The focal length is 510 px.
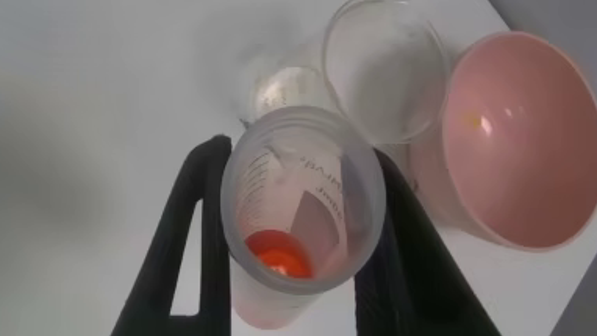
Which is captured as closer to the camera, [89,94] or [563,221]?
[89,94]

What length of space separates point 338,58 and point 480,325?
1.042 feet

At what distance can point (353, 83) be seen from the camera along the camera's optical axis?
38.3 cm

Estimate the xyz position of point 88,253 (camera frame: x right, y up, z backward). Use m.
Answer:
(-0.124, -0.051, -0.288)

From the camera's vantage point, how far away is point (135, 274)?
0.978ft

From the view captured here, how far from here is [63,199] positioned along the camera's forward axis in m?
0.285

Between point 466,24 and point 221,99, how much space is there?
0.232 metres

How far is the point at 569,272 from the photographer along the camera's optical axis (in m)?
0.463

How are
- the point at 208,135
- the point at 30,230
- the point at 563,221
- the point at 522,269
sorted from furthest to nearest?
the point at 522,269 > the point at 563,221 > the point at 208,135 > the point at 30,230

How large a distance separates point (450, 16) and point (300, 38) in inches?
5.68

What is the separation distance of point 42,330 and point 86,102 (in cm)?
13.6

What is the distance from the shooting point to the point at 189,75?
330 millimetres

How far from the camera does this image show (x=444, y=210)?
1.149 ft

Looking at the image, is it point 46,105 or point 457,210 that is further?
point 457,210

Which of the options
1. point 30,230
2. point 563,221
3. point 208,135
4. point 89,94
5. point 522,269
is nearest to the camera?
point 30,230

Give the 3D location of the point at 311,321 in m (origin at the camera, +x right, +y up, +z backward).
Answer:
(0.008, -0.105, -0.347)

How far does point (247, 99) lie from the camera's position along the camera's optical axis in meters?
0.346

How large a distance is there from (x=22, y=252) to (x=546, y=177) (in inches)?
14.62

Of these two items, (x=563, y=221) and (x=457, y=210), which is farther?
(x=563, y=221)

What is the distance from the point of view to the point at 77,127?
0.964 feet

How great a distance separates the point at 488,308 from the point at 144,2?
0.346m

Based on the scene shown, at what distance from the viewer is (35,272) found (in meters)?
0.274

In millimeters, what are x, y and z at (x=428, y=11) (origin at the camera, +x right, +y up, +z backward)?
(105, 127, -428)
